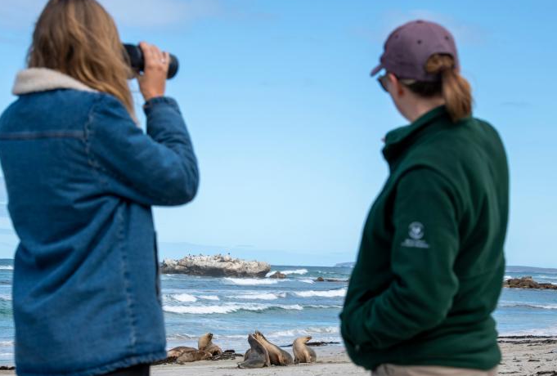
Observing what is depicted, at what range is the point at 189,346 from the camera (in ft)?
48.8

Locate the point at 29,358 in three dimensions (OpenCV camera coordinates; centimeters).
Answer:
(-68, 46, 224)

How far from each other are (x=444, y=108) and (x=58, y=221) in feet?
3.62

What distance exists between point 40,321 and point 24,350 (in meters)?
0.12

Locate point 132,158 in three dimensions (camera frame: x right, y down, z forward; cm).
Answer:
(-39, -8, 220)

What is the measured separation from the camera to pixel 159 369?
10784 millimetres

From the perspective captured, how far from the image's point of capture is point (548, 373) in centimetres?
832

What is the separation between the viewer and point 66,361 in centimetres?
217

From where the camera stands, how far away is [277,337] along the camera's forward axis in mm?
17082

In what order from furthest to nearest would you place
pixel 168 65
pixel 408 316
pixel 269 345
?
pixel 269 345 > pixel 168 65 > pixel 408 316

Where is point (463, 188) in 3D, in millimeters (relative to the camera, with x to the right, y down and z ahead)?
(478, 1, 2138)

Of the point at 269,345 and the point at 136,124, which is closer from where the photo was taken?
the point at 136,124

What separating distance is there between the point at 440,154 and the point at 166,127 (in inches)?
30.8

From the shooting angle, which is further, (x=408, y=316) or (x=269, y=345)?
(x=269, y=345)

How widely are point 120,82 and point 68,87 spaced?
148 millimetres

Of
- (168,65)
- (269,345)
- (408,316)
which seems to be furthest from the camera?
(269,345)

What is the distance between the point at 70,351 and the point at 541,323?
869 inches

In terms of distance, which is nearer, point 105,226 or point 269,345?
point 105,226

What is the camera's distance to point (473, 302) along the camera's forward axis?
2.25 meters

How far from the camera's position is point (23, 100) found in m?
2.35

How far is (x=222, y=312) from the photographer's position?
78.7 feet

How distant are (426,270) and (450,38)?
70 centimetres

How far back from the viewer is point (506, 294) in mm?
40470
